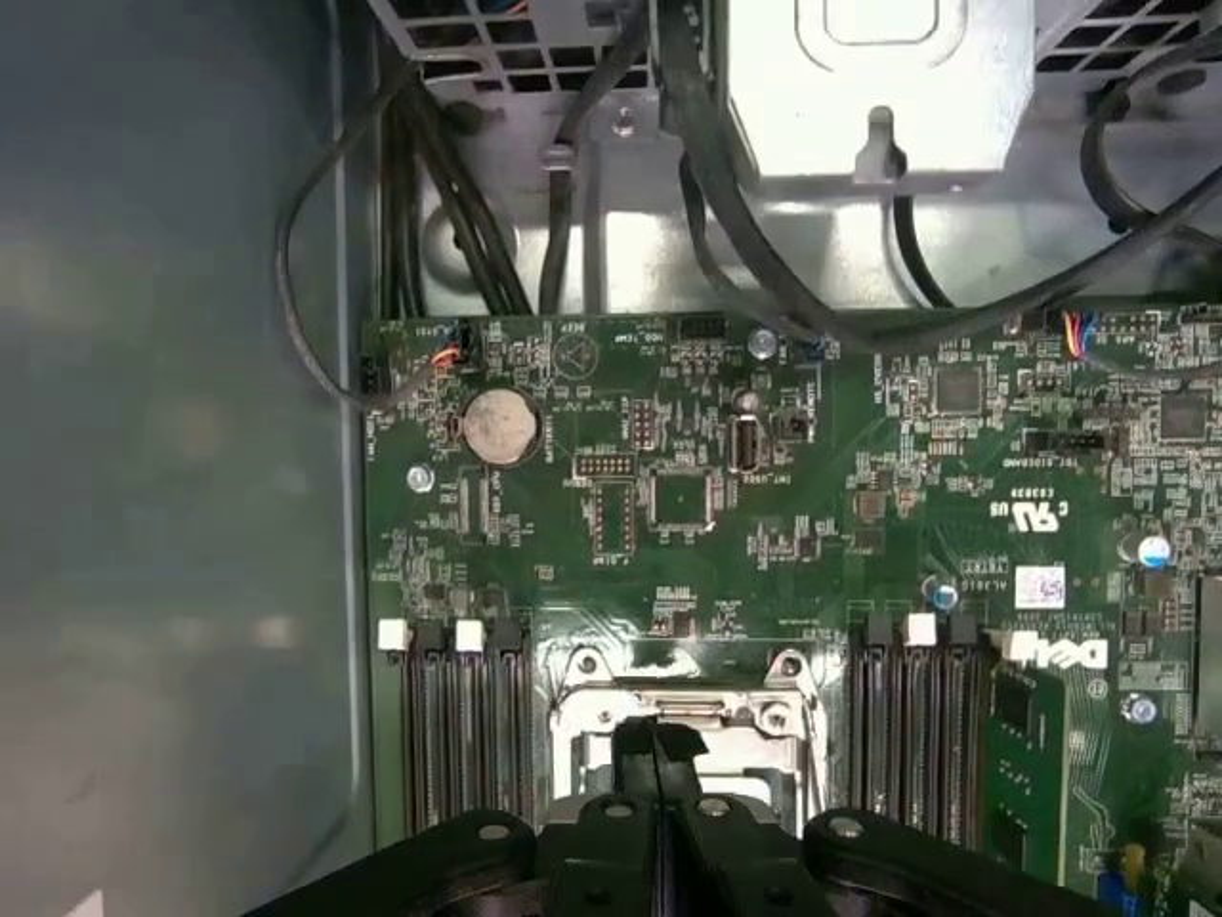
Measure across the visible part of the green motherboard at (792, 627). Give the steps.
Real span ≈ 12.9 cm
Edges: (791, 820), (794, 342)
Span in the image = √((794 - 791)² + (820 - 342)²) = 478 px
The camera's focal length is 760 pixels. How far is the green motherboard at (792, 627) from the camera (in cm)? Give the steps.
Distance from the camera = focal length · real span / span in the image = 760 · 12.9 / 478 = 20.5 cm
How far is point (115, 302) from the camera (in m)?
0.12
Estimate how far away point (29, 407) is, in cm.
10.0
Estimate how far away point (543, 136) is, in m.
0.22
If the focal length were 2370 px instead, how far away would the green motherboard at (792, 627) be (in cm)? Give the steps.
Distance from the camera = focal length · real span / span in the image = 2370 · 12.9 / 478 = 64.0 cm
